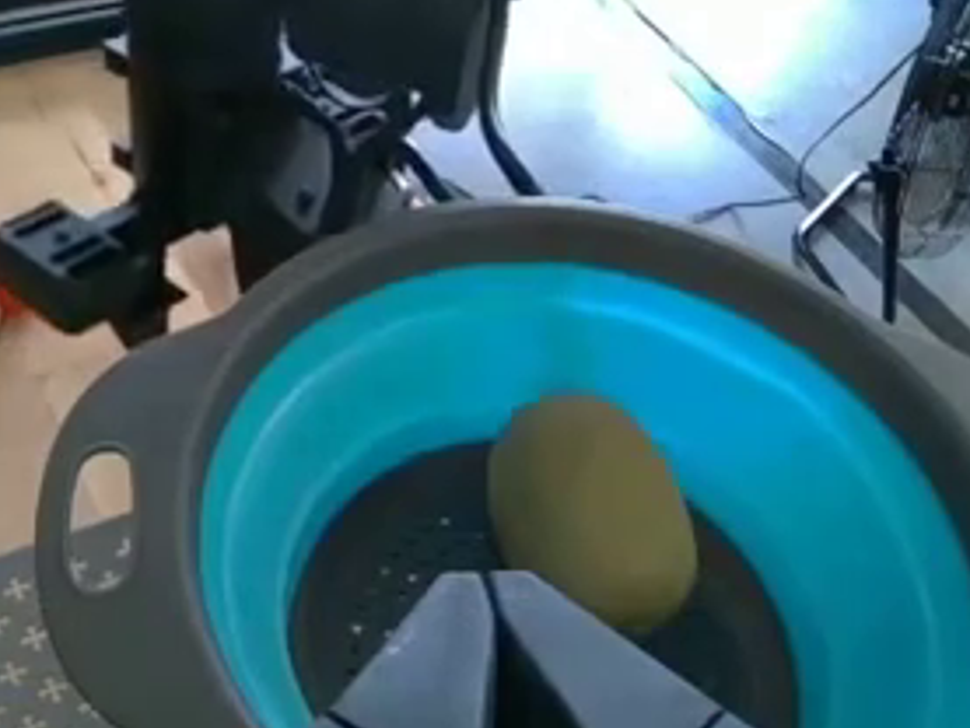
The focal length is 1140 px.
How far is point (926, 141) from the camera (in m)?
1.692
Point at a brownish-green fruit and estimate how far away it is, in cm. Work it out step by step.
Pixel: (586, 498)
Opposite edges: (495, 445), (694, 562)
Size in pixels = sqrt((694 - 495)^2 + (562 - 445)^2) = 231 px
Actual size: about 6.2 cm
Distance = focal length * actual size / size in pixels = 1140 * 6.2 / 231 = 30.6 cm
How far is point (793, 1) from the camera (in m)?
2.552
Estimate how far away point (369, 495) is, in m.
0.322
